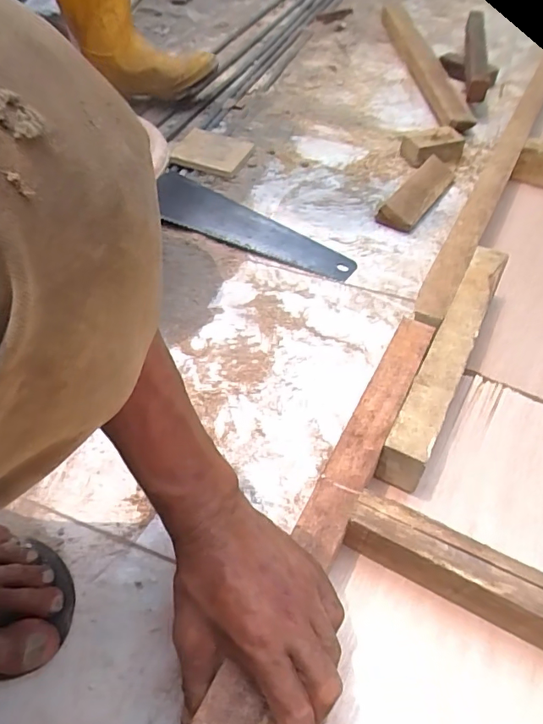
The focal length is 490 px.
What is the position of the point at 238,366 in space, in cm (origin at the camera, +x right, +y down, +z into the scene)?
(-3.8, 0.5, 56.3)

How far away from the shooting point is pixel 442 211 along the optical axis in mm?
771

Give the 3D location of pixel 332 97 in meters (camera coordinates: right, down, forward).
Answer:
(0.138, -0.593, 1.097)

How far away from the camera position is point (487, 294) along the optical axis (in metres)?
0.515

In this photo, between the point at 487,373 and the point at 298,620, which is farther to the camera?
the point at 487,373

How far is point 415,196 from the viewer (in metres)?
0.748

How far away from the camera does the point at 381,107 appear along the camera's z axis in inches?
41.21

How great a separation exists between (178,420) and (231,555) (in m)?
0.094

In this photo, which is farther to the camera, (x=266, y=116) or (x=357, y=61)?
(x=357, y=61)

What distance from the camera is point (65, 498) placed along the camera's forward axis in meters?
0.459

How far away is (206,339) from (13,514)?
270 mm

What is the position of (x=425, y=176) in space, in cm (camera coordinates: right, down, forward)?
(24.5, -29.6, 77.9)

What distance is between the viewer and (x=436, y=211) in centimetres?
76.4

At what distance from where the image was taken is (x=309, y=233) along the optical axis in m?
0.735

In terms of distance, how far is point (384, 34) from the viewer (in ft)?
4.536

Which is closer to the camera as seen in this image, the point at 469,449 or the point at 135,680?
the point at 135,680

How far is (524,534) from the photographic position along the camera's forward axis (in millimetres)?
416

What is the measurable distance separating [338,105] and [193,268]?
0.639 meters

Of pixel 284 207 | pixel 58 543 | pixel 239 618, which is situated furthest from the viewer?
pixel 284 207

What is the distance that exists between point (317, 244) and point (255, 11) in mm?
1491

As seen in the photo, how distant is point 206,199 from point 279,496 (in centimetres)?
49.4

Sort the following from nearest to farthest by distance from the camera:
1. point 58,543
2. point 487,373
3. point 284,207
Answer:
point 58,543, point 487,373, point 284,207

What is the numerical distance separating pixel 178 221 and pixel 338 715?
2.048 ft
